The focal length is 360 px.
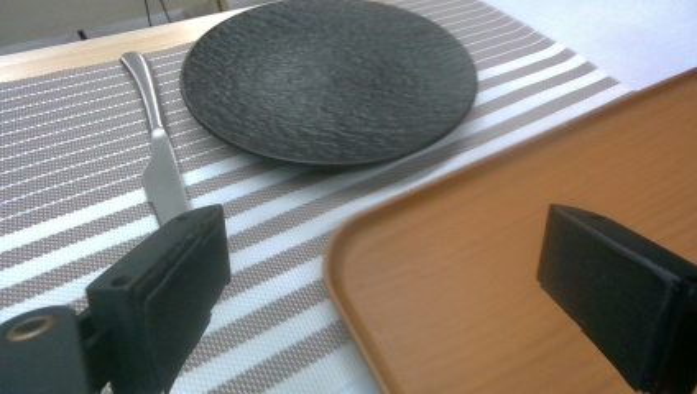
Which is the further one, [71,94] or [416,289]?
[71,94]

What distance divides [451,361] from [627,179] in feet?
0.558

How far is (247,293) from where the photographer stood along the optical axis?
6.70 inches

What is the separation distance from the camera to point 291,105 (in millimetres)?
245

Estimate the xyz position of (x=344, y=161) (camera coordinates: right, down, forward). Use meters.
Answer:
(-0.002, -0.020, 0.197)

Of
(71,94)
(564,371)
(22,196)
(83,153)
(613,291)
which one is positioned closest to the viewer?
(613,291)

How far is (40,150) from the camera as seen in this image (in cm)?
22.3

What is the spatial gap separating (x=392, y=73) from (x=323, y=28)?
79mm

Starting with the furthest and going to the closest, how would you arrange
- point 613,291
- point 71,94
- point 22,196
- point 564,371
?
point 71,94 > point 22,196 > point 564,371 > point 613,291

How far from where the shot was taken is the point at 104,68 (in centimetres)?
27.8

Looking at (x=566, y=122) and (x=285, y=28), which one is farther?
(x=285, y=28)

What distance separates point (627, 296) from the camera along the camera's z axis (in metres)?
0.069

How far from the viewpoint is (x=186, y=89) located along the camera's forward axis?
231 mm

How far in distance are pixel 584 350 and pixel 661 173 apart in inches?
5.75

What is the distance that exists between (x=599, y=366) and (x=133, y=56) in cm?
35.8

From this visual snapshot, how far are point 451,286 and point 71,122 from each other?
26.4 cm

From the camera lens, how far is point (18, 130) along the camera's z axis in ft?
0.762

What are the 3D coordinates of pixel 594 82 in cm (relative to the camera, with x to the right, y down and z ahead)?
(20.4, -9.5, 29.4)

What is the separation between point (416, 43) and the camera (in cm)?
28.9

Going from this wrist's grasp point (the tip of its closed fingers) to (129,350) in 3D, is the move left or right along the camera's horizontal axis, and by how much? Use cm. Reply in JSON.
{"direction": "left", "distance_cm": 4.6}

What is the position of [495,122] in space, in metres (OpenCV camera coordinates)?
(0.105, -0.054, 0.255)

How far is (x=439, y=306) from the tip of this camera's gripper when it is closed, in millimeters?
77

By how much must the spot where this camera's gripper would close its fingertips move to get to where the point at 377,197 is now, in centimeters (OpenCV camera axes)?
(0.7, -0.7, 9.6)

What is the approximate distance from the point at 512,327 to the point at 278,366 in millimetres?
106

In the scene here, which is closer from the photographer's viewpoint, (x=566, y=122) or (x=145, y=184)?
(x=145, y=184)

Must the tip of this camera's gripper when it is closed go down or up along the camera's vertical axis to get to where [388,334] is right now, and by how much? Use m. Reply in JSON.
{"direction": "down", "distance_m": 0.054}

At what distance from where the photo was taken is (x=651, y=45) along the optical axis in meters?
0.342
